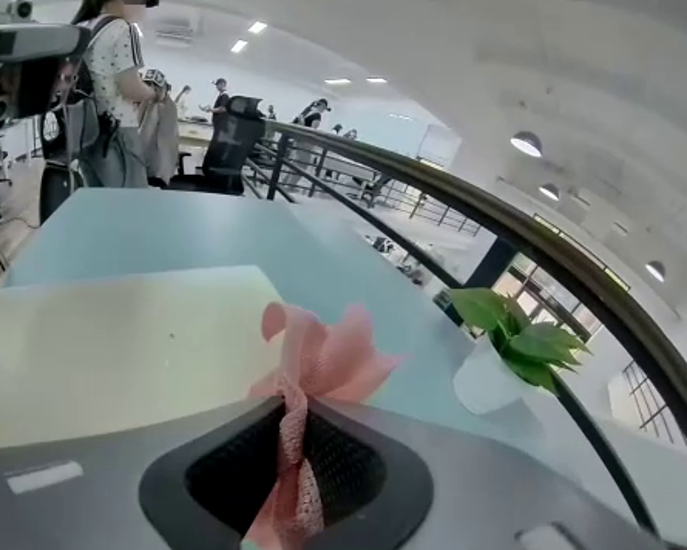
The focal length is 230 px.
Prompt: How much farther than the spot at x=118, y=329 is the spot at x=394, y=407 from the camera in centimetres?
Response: 13.2 centimetres

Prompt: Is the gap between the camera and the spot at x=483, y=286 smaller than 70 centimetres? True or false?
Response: true

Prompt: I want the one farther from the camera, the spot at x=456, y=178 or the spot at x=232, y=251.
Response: the spot at x=456, y=178

